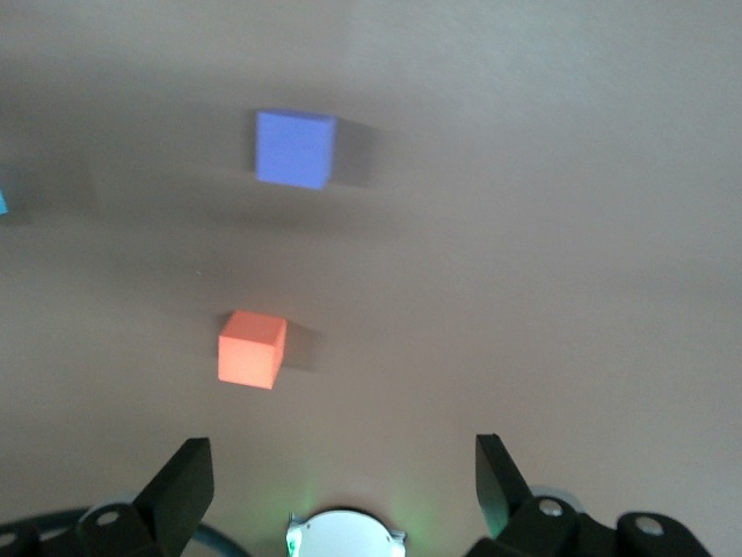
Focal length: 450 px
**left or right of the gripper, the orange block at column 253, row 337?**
Left.

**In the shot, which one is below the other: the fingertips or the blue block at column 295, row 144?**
The fingertips.

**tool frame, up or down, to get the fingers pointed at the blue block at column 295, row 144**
Up.

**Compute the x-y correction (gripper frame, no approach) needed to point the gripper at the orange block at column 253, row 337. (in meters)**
Left 0.122 meters, down 0.043 meters.

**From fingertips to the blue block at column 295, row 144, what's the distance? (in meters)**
Around 0.305 meters.

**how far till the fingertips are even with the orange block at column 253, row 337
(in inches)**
Around 13.4 inches.

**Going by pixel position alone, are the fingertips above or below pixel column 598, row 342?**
Below.

